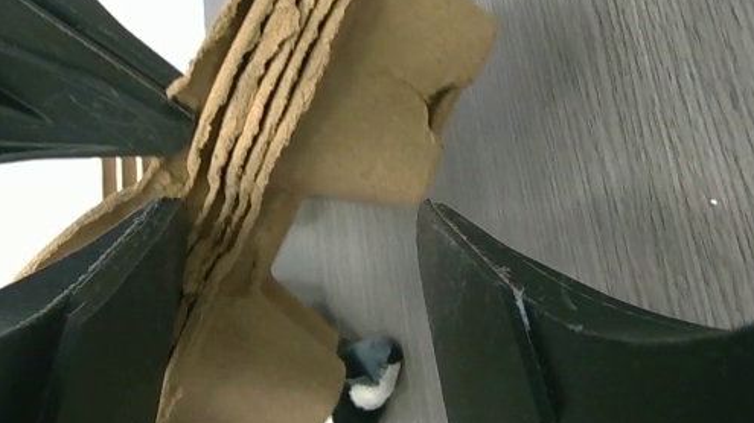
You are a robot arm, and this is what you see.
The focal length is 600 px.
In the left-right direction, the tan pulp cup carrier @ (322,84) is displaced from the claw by 5 millimetres to the right.
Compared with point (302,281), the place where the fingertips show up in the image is higher.
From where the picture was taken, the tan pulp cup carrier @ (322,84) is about 154 millimetres away.
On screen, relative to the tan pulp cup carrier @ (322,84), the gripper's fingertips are lower.
